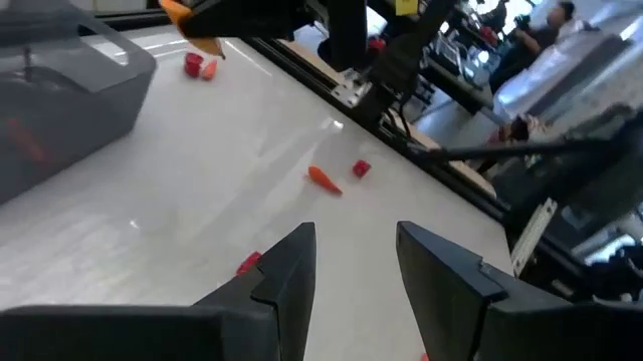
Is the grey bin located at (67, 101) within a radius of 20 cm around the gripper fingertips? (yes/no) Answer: No.
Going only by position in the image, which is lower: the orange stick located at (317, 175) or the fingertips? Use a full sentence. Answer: In the image, the fingertips appear lower than the orange stick located at (317, 175).
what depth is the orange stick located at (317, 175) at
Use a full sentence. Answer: The distance from the camera to the orange stick located at (317, 175) is 45.0 cm.
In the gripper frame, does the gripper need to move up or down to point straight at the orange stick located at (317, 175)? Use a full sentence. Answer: In the end effector's frame, the vertical direction toward the orange stick located at (317, 175) is down.
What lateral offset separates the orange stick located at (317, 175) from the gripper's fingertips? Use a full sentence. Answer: Measured sideways from the fingers, the position of the orange stick located at (317, 175) is 2.0 cm left.
